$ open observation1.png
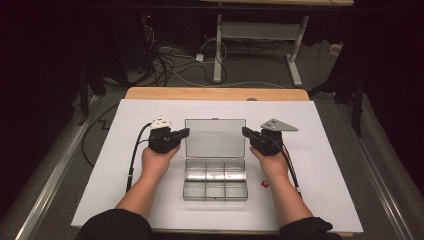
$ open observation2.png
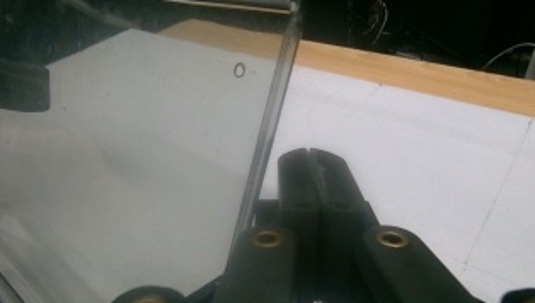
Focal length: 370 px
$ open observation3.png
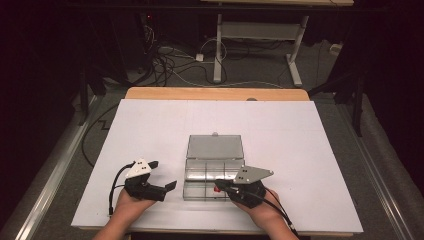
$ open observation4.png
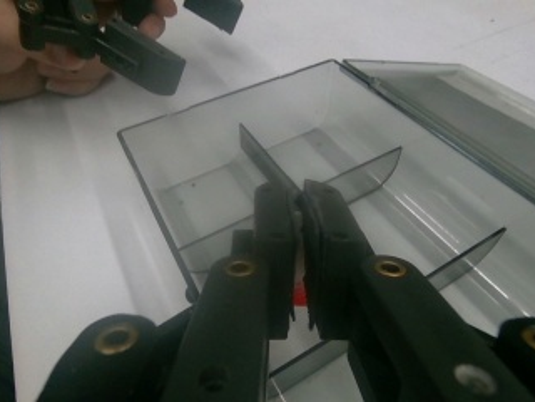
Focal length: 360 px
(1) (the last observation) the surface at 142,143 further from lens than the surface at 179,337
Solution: yes
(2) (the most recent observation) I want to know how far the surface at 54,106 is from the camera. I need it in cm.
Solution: 25.9 cm
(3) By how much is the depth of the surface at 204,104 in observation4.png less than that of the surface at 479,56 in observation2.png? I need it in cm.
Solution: 119.4 cm
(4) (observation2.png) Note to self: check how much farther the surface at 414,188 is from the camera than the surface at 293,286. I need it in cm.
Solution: 16.7 cm
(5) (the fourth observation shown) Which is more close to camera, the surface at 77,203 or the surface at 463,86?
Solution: the surface at 77,203
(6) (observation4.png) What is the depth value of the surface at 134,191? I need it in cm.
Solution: 20.1 cm
